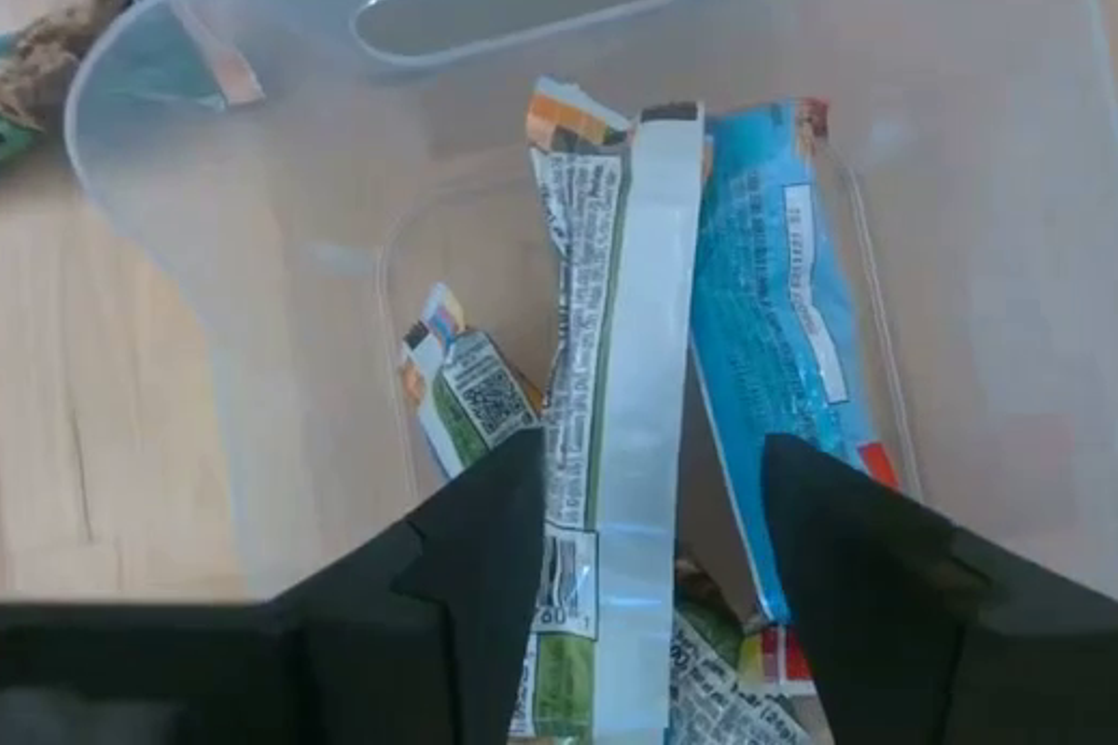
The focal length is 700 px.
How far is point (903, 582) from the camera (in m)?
0.068
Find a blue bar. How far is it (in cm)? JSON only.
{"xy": [776, 293], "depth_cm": 12.6}
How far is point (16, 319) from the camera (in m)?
0.194
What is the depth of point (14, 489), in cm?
19.0
